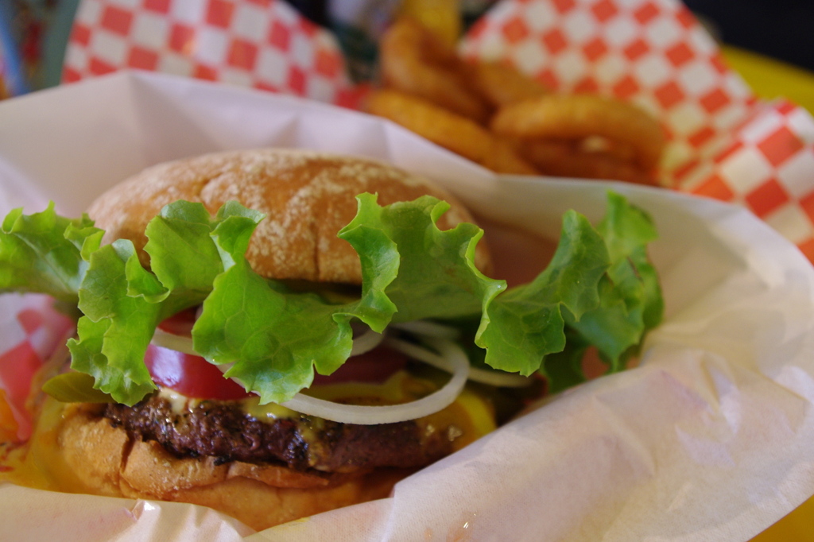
Query: Tell me the depth offset from the white onion ring seen at x=365, y=412 to the fried onion ring seen at x=584, y=122. [m]
Result: about 0.13 metres
Query: Give the 3D distance separating the bottom bun seen at x=205, y=477 and the white onion ring seen at x=365, y=412. [m]
Result: about 0.05 metres
Query: Looking at this photo, what's the depth of the top bun seen at x=283, y=201 (m)?
Result: about 0.23 metres
Query: Range to the grilled beef patty seen at x=281, y=437 (m)?
Result: about 0.22 metres
Query: Guess how far the bottom bun seen at x=205, y=477 is from the lens. [m]
Result: about 0.22 metres
Query: Which one's nearer, the spot at pixel x=320, y=353 or the spot at pixel x=693, y=144?
Result: the spot at pixel x=320, y=353
Query: Please report the distance between the lens and the spot at pixel x=118, y=287. [m]
Result: about 0.21 metres
